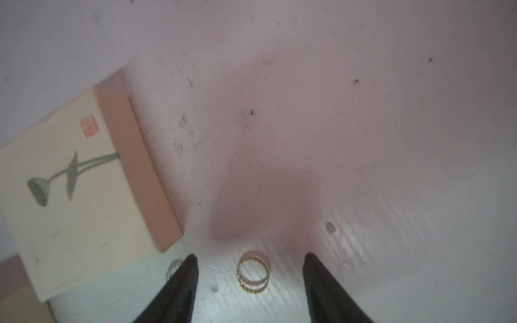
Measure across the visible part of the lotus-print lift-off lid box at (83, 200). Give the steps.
Real size ≈ 8.7 cm
Edge pixels: (48, 116), (112, 269)
Size in pixels = √((112 - 48)² + (269 - 116)²) = 166 px
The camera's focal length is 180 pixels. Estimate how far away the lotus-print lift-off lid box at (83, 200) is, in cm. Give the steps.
Depth = focal length × real size / size in pixels = 180 × 8.7 / 166 = 9.4 cm
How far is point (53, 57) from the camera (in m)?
0.125
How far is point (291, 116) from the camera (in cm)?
10.5
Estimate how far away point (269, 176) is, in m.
0.109
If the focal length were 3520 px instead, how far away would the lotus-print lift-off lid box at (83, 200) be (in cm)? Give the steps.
Depth = focal length × real size / size in pixels = 3520 × 8.7 / 166 = 184.5 cm
